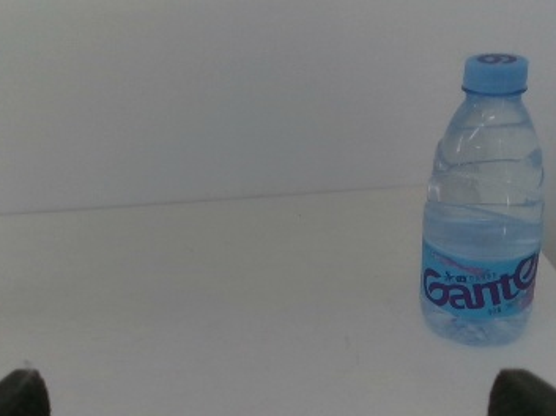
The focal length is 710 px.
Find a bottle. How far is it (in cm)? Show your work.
Location: (484, 210)
Edge pixels: (477, 344), (490, 55)
Apparent size = sqrt((490 - 477)^2 + (344 - 55)^2) = 289 px
Real size: about 15.9 cm
Distance from the camera = focal length * real size / apparent size = 710 * 15.9 / 289 = 39.1 cm
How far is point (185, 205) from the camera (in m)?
0.63
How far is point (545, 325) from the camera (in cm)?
42.1
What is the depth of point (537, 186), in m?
0.38
